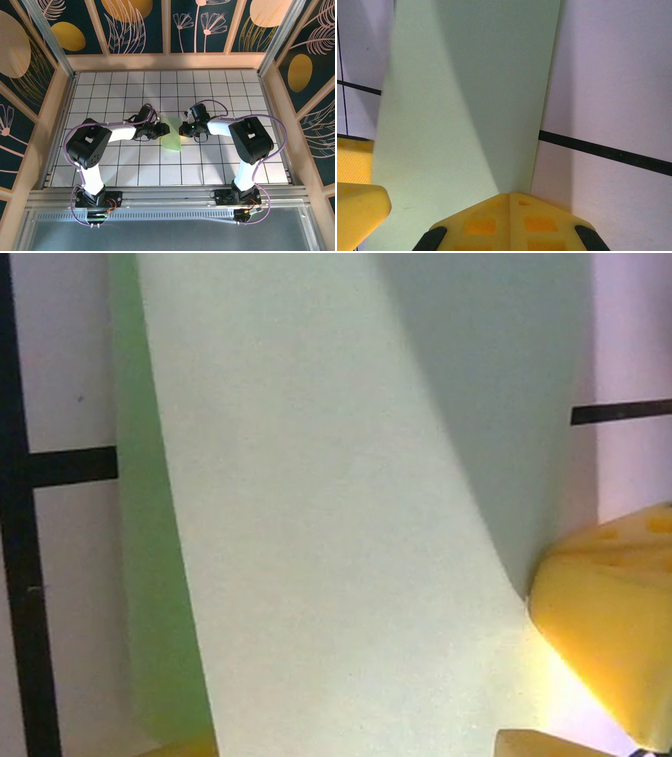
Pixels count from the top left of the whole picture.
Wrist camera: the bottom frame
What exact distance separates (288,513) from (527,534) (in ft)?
0.202

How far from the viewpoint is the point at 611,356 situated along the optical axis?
15.1 cm

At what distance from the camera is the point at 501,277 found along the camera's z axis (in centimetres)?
12.4

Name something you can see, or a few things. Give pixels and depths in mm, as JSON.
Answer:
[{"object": "sheet", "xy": [349, 524], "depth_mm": 110}]

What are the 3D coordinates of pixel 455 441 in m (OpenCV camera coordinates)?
(0.021, -0.011, 0.123)

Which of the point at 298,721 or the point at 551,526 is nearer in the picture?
the point at 298,721

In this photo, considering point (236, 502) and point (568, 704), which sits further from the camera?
point (568, 704)

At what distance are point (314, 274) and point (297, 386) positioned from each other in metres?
0.016

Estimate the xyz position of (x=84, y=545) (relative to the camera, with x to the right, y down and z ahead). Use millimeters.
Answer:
(-30, 5, 84)

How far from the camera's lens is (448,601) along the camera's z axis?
0.422 ft

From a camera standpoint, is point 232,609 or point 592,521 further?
point 592,521

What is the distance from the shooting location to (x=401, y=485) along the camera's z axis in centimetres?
11.6

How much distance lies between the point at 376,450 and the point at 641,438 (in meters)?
0.088

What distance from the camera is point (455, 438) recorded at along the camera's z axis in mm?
122

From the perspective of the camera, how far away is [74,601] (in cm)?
8.4

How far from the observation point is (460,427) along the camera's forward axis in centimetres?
12.3

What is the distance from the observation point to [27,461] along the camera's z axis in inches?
3.07
